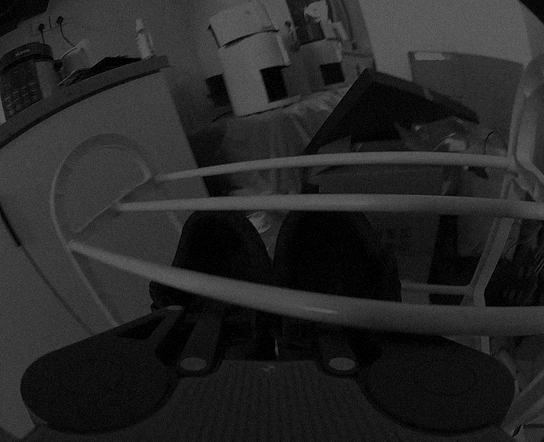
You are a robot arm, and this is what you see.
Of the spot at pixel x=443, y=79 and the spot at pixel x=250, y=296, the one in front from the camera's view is the spot at pixel x=250, y=296.
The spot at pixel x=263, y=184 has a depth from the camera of 29.3 inches.
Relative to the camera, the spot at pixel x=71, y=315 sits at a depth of 15.5 inches.
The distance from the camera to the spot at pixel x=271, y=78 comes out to 26.4 inches.
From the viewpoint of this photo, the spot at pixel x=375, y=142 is 22.0 inches away.
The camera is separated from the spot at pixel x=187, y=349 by 2.4 inches.
